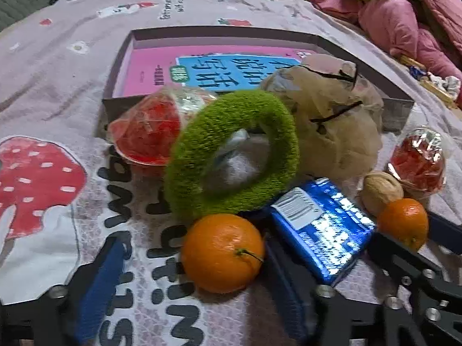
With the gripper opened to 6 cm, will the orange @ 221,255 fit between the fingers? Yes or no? yes
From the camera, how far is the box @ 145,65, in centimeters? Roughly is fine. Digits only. 27
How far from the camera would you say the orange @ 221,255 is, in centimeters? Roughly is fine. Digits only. 10
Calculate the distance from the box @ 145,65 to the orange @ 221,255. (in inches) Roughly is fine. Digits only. 10
